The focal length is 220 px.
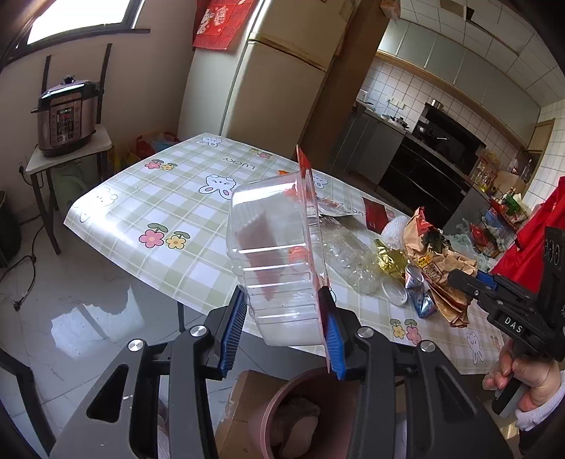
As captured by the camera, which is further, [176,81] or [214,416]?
[176,81]

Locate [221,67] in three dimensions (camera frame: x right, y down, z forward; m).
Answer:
(-0.229, -0.649, 0.640)

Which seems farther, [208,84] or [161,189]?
[208,84]

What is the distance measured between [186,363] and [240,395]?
0.545 metres

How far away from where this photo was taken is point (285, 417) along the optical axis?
37.6 cm

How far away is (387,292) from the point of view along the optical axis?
367 mm

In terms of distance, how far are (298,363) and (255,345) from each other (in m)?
0.171

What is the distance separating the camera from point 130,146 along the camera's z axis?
3.104 feet

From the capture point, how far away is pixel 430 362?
54 mm

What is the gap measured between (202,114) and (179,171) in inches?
20.65

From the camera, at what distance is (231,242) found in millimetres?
108

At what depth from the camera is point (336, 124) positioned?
1149 millimetres

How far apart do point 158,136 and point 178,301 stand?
43.39 inches

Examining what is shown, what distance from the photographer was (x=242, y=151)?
64.1 centimetres

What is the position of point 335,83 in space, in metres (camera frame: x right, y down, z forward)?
(0.275, -0.763, 0.883)

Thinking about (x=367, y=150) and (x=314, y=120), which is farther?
(x=367, y=150)

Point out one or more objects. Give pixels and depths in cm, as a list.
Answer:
- pink bin [301,413]: 38.5 cm

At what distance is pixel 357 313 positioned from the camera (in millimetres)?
313
